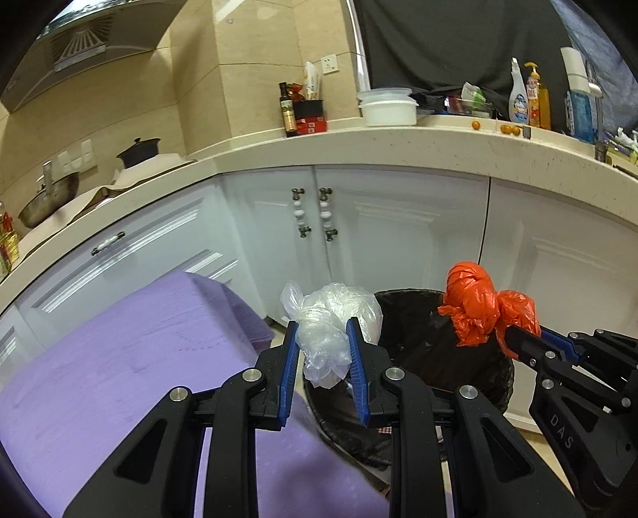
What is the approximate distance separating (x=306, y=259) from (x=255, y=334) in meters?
0.239

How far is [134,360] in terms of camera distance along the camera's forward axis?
8.62 inches

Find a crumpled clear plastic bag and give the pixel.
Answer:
(333, 319)

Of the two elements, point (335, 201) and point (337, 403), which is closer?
point (337, 403)

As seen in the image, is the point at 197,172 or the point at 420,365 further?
the point at 197,172

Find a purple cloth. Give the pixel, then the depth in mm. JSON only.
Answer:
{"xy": [132, 359], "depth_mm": 221}

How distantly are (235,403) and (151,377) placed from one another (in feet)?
0.734

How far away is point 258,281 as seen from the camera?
3.005ft

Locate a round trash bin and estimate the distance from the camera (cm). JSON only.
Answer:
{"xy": [491, 383], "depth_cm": 24.1}

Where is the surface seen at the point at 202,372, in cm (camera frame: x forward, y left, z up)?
(20.8, 12.1, -10.5)

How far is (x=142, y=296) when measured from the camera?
0.344 metres

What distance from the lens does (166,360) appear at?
0.722 feet

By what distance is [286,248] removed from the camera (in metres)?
0.682

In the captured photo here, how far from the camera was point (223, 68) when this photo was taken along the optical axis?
615 mm

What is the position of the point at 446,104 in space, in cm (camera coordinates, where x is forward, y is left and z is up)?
(64.1, -43.8, 57.9)

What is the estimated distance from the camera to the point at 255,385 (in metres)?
0.072

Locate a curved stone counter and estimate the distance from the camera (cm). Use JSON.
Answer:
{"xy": [359, 148], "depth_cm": 36.4}

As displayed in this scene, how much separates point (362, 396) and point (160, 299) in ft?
1.247

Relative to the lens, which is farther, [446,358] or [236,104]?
[236,104]

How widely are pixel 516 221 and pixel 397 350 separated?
302 mm

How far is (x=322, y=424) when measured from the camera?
0.221 meters
